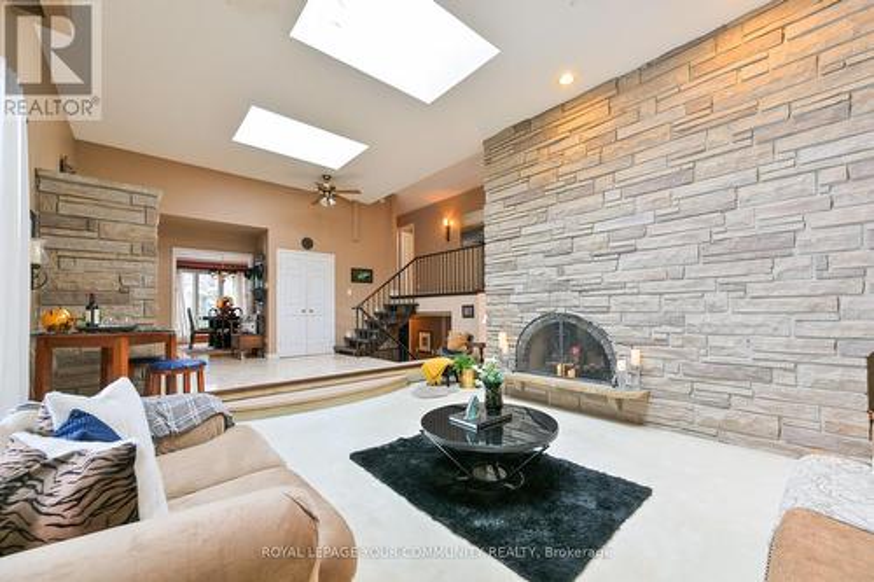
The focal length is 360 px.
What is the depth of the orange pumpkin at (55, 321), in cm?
266.0
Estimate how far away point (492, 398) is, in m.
2.459
